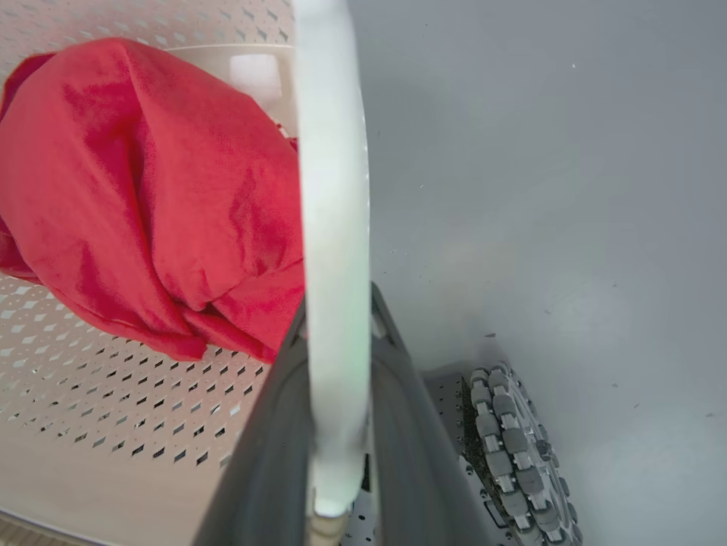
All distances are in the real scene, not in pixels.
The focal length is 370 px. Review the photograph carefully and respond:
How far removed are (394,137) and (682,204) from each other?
30.4cm

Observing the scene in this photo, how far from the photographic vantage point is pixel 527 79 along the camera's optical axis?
388mm

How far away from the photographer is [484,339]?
0.482 m

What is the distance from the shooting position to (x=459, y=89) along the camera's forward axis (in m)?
0.403

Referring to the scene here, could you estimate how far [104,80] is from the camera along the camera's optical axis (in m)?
0.186

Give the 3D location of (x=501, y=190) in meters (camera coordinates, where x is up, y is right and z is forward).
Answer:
(0.092, 0.152, 0.426)

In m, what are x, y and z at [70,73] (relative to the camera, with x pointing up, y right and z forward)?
(0.108, -0.158, 0.184)

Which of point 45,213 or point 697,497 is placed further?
point 697,497

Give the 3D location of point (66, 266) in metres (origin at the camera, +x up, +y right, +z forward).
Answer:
(0.004, -0.170, 0.199)

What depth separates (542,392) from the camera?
1.602ft

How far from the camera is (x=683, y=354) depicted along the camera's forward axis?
439 mm

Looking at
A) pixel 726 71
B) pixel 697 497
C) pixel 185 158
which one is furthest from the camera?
pixel 697 497

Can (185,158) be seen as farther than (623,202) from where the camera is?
No

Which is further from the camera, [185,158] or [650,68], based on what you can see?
[650,68]

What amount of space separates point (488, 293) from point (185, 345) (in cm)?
35.5

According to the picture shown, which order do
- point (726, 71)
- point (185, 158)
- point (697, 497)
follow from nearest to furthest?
point (185, 158)
point (726, 71)
point (697, 497)

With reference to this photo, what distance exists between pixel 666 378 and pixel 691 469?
14.0cm

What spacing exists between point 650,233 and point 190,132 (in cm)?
45.2

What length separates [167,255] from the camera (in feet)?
0.642

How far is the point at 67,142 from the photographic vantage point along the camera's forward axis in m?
0.185

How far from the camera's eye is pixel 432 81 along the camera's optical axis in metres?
0.405

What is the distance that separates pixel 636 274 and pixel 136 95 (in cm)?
49.0

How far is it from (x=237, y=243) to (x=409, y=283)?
31.7 cm
